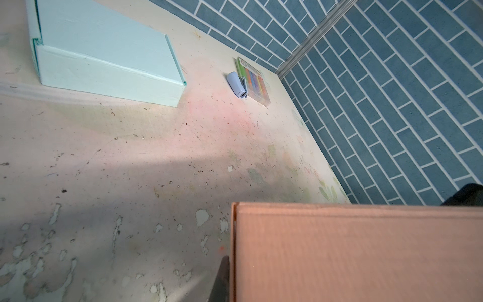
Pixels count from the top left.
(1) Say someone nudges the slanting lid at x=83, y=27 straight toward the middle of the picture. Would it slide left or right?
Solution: right
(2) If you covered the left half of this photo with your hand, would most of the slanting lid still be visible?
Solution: no
